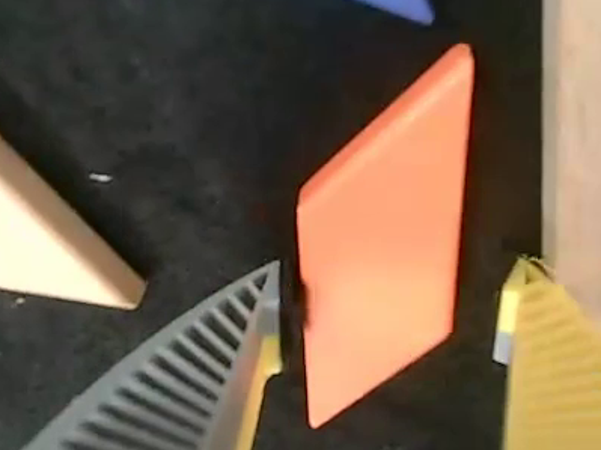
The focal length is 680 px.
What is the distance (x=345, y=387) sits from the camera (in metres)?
0.132

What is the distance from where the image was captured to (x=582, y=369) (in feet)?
0.311

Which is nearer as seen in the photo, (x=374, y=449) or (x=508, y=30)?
(x=508, y=30)

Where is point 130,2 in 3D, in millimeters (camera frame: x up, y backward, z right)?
(32, -98, -25)

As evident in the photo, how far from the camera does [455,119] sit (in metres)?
0.101

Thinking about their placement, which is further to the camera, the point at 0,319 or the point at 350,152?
the point at 0,319

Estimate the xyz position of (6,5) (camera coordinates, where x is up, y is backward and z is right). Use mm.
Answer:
(32, -99, -42)

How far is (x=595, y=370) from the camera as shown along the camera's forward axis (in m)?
0.094

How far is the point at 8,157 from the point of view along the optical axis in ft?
0.361

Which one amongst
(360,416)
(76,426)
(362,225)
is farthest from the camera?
(360,416)

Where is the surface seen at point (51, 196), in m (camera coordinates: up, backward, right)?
(0.005, -0.114, -0.041)

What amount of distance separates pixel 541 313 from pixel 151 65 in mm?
71

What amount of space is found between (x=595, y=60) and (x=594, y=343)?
4.0 cm

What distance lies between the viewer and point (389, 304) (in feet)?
0.396

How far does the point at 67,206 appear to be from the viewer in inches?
4.57

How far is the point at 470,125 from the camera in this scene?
0.352ft

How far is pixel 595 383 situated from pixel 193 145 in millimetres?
69

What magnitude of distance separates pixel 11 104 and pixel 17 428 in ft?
0.240

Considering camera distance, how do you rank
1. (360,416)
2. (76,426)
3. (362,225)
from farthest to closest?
(360,416), (362,225), (76,426)

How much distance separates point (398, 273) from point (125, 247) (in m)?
0.048

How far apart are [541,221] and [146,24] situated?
0.072 m

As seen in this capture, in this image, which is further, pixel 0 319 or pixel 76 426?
pixel 0 319

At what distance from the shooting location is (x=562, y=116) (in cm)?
9.8
